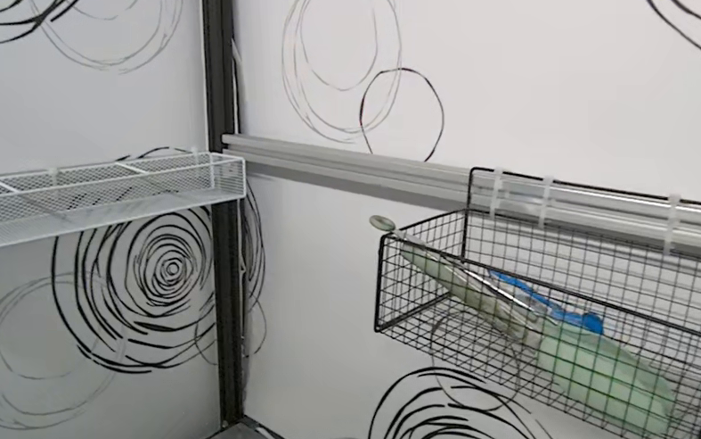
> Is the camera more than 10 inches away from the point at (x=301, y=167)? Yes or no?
yes
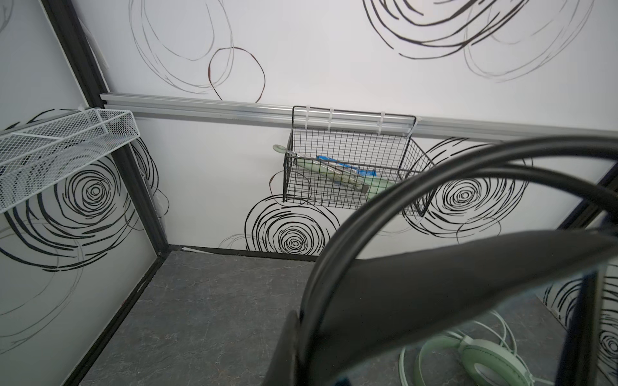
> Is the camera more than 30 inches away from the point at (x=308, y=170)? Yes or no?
no
